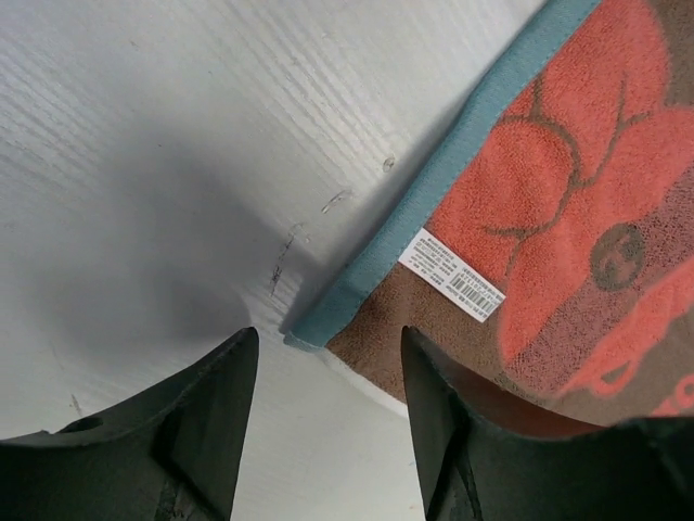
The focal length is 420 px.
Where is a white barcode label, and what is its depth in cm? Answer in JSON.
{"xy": [427, 255], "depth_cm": 16.7}
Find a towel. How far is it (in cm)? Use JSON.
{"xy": [565, 216], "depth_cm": 18.5}
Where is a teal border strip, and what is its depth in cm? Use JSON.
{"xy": [557, 21], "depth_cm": 14.5}
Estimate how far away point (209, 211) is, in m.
0.130
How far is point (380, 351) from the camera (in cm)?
17.8
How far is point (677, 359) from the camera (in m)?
0.275
